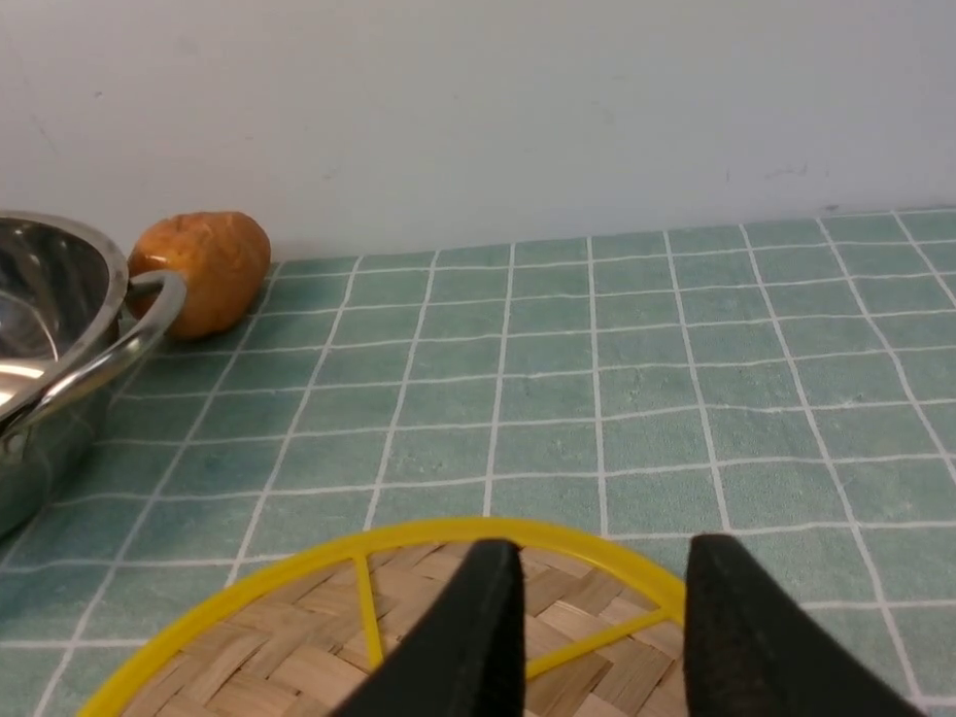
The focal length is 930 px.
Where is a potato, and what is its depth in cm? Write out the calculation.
Pixel: (199, 269)
Edge pixels: (174, 216), (240, 321)
Span in pixels = sqrt((240 - 174)^2 + (321 - 216)^2) = 124 px
Actual span ≈ 5.8 cm
Distance from the camera = focal length * actual span / span in pixels = 930 * 5.8 / 124 = 43.5 cm
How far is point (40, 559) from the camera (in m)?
0.34
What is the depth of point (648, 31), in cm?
46.5
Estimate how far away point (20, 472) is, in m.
0.34
